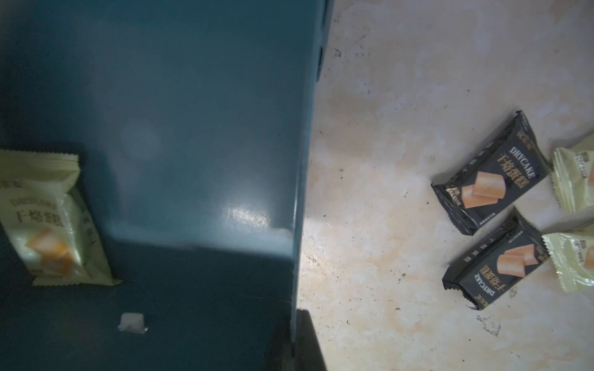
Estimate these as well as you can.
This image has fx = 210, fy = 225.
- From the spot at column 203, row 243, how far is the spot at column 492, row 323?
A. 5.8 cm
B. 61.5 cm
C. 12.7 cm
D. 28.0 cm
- D
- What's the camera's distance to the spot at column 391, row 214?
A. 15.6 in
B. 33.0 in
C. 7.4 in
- C
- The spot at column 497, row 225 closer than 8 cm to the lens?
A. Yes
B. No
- B
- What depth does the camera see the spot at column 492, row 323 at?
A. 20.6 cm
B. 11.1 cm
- A
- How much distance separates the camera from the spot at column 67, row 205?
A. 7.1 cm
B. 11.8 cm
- B
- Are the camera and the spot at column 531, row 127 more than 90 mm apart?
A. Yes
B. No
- A
